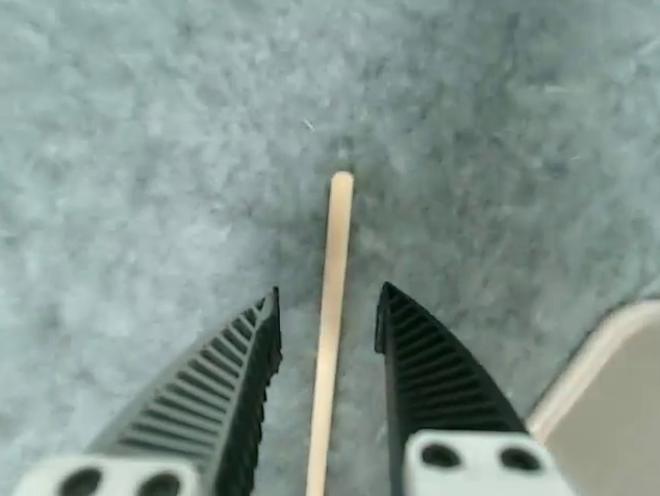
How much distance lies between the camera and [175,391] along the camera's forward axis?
9.2cm

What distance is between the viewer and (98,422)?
0.535 feet

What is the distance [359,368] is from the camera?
0.533 ft

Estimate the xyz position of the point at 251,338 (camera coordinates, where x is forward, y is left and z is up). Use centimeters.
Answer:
(11.0, 1.8, -2.1)

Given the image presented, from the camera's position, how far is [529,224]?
148mm

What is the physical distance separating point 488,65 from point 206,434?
0.385 feet

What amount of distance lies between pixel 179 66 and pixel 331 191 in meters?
0.054

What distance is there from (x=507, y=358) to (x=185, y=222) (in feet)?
0.382

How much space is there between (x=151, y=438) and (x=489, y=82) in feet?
0.399

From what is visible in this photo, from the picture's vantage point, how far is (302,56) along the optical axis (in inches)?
5.05

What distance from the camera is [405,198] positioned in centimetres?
14.4

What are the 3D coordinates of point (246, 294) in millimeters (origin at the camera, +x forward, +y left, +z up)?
(151, 27, -15)

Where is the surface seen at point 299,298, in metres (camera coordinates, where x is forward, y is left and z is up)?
(0.153, 0.010, -0.016)

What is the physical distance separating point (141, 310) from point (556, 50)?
0.146 meters

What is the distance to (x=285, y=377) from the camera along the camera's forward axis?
0.161m

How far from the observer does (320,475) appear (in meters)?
0.176

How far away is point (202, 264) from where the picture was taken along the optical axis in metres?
0.147
